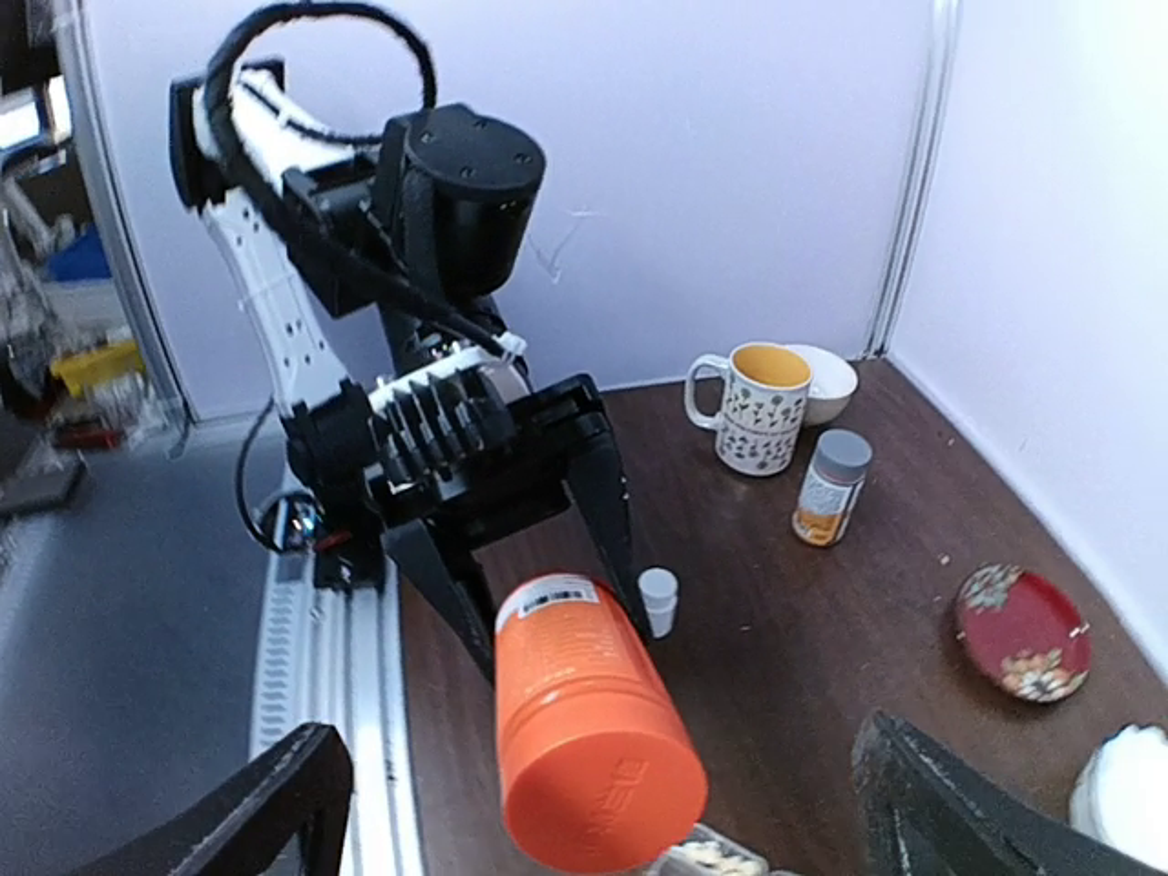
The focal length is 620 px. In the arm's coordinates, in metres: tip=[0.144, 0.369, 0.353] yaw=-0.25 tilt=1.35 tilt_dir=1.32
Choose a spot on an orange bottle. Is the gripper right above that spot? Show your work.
Orange bottle: pixel (603, 774)
Going straight down, the gripper lands at: (598, 855)
Error right in the image ≈ 0.001 m
Error up in the image ≈ 0.015 m
Image right, in the arm's axes = (cos(yaw), sin(yaw)) = (cos(-0.25), sin(-0.25)) = (0.969, -0.247)
Image up, in the arm's axes = (-sin(yaw), cos(yaw)) = (0.247, 0.969)
Move = error right × image right + error up × image up = 0.001 × (0.969, -0.247) + 0.015 × (0.247, 0.969) = (0.005, 0.014) m
Goal = tip + move = (0.144, 0.369) + (0.005, 0.014) = (0.149, 0.383) m
Length of the move = √(0.005² + 0.014²) = 0.015 m
Lined up (within 0.02 m)? 0.015 < 0.02, so yes
